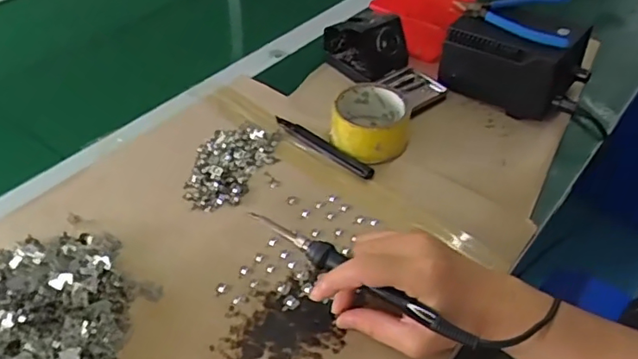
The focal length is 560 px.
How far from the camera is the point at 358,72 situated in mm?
730

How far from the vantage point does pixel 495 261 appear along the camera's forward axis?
0.514 metres

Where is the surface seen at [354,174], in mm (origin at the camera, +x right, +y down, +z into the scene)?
(37, -5, 587)

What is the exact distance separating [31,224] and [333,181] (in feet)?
0.967

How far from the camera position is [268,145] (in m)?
0.631

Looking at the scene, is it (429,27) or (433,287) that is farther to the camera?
(429,27)

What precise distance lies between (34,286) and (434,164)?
0.401 metres

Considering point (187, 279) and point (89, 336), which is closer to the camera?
point (89, 336)

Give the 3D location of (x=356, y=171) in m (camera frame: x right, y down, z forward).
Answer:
(0.039, -0.009, 0.589)

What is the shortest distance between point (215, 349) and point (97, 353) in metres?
0.090

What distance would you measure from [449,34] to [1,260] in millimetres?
526

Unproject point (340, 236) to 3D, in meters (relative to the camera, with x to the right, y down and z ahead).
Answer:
(0.021, 0.055, 0.537)

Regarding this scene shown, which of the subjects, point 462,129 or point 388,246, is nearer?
point 388,246

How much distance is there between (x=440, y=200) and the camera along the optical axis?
574 mm

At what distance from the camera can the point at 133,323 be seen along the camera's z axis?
18.22 inches

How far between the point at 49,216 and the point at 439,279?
0.370 metres

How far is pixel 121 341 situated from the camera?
1.472 ft

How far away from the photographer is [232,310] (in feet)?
1.555

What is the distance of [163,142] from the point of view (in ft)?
1.978

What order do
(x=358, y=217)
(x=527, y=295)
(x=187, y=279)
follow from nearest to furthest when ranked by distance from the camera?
(x=527, y=295), (x=187, y=279), (x=358, y=217)

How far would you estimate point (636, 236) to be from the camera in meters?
1.421

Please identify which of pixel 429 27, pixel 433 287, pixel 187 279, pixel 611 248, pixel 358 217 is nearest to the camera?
pixel 433 287

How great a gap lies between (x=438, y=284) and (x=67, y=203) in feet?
1.177
